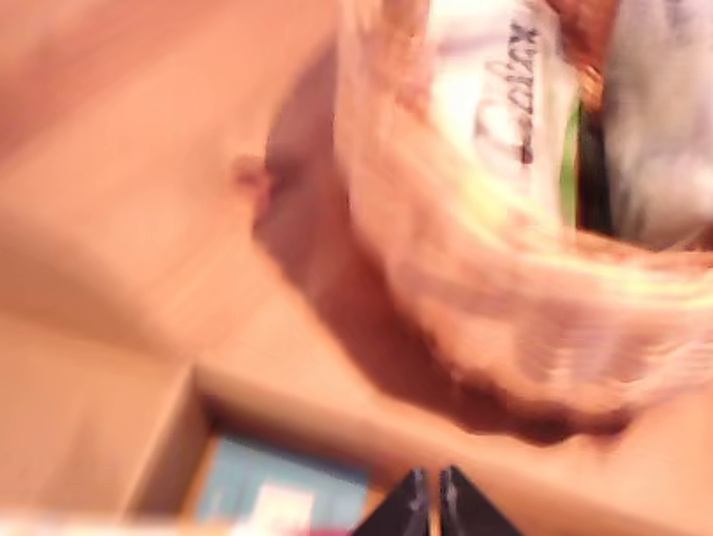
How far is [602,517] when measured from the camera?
0.301m

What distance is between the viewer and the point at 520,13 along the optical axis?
0.990 feet

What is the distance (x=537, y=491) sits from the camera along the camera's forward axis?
0.299 m

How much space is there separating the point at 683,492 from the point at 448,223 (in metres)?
0.170

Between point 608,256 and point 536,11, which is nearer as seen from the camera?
point 608,256

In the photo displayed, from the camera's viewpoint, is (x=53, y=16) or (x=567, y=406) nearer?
(x=567, y=406)

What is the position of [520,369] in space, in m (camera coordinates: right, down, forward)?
(0.058, 0.036, 0.277)

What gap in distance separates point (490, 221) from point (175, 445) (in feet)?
0.422

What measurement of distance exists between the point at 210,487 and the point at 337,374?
67mm

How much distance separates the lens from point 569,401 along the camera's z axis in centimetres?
28.6

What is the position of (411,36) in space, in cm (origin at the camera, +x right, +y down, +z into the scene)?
(1.7, -7.1, 25.1)

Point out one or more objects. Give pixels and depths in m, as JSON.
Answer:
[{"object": "woven basket", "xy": [536, 330], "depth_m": 0.253}, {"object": "box", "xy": [587, 531], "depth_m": 0.305}]

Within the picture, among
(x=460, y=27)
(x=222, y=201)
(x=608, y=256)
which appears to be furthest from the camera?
(x=222, y=201)

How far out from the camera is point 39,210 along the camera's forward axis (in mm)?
354

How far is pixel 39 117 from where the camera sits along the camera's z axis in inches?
14.66

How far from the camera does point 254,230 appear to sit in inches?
14.00

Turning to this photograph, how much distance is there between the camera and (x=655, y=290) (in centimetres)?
22.1

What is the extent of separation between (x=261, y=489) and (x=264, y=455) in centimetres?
1.3
